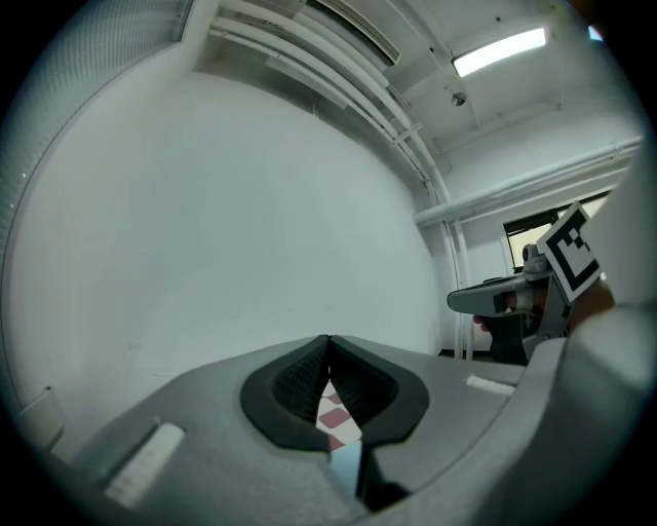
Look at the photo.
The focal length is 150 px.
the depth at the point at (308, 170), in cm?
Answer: 88
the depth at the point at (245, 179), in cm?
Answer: 61
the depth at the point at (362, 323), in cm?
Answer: 89
